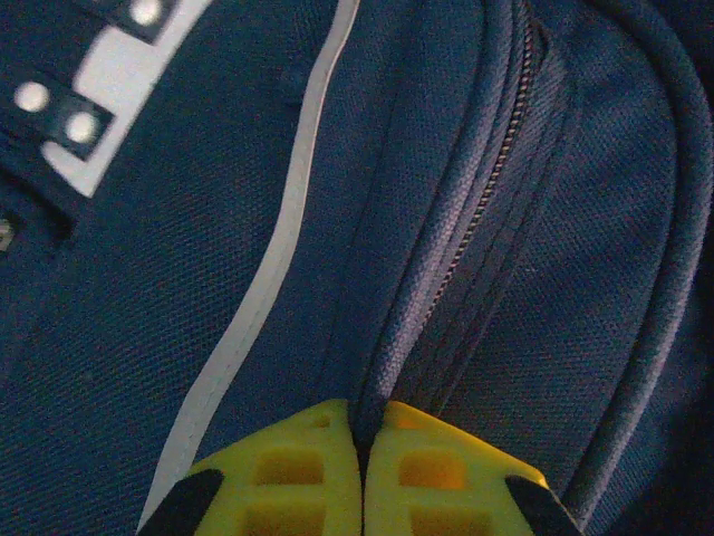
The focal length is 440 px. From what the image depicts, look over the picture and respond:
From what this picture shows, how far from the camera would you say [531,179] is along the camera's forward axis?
99 millimetres

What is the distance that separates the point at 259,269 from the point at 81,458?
0.238 feet

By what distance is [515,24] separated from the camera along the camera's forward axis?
86mm

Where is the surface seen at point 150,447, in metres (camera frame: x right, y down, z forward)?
(-0.057, 0.049, 0.118)

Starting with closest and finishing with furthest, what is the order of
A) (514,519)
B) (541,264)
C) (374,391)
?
(514,519) < (374,391) < (541,264)

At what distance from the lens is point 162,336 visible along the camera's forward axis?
120 millimetres

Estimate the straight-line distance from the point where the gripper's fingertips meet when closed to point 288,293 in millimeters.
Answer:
42

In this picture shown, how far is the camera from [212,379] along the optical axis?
0.390 feet

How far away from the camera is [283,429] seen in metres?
0.077

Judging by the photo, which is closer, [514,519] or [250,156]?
[514,519]

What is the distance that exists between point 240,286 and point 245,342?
1.5 cm

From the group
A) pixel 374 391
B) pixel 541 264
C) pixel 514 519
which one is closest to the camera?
pixel 514 519

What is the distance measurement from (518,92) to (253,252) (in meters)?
0.076

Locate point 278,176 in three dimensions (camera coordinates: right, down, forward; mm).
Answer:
(-22, -26, 123)

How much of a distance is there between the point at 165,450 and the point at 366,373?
70 millimetres

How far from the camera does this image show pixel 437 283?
0.274ft

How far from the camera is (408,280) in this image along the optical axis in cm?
8.1

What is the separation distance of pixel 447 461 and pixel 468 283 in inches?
1.58

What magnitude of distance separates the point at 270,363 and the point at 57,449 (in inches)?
2.61

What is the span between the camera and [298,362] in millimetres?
113

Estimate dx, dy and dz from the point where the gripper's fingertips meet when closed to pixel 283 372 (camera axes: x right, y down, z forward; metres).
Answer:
(-0.021, -0.006, 0.022)

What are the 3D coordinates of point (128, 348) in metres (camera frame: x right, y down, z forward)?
(-0.064, 0.023, 0.122)

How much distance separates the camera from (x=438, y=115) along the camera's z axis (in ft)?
0.283

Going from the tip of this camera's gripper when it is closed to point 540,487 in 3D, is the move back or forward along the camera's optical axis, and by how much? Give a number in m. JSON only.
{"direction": "back", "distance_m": 0.033}

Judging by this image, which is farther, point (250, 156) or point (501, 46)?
point (250, 156)

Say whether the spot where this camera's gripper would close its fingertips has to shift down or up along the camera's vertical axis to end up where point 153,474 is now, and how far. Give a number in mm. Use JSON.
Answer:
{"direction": "down", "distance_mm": 22}

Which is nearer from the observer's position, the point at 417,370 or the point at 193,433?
the point at 417,370
